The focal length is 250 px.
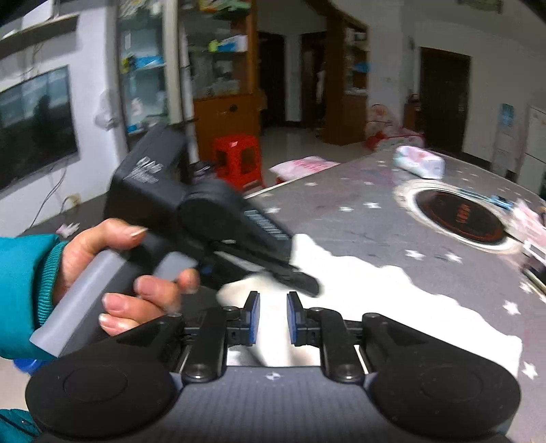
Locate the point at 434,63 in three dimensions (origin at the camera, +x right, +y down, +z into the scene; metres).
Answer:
(2.887, -3.068, 3.018)

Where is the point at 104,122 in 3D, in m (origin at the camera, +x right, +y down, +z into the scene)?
(-1.099, -0.744, 1.268)

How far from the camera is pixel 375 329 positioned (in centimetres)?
7.6

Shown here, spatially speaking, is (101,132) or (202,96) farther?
(202,96)

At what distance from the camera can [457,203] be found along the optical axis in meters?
0.46

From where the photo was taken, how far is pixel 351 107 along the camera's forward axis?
11.160 ft

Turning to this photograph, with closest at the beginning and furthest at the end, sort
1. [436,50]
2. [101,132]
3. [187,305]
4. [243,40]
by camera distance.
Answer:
[187,305] → [101,132] → [243,40] → [436,50]

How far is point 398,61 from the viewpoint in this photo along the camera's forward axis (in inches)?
116.21

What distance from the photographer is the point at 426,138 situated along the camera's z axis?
3.69 metres

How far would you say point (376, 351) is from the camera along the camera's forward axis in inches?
2.63

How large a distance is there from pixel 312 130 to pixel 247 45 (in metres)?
2.63

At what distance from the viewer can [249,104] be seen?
2104 millimetres

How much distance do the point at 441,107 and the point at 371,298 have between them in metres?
4.82

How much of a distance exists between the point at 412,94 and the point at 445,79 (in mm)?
757

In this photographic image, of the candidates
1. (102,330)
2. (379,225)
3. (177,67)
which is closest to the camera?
(102,330)

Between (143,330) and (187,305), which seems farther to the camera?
(187,305)

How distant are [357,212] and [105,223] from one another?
368mm

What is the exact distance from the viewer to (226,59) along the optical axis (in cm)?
191.2

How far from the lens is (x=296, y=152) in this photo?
316.6 centimetres

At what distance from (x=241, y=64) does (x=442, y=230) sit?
7.646 ft

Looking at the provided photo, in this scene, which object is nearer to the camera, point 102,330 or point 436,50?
point 102,330

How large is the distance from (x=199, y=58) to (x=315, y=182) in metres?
1.93

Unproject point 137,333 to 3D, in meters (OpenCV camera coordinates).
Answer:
(-0.044, 0.032, 0.070)
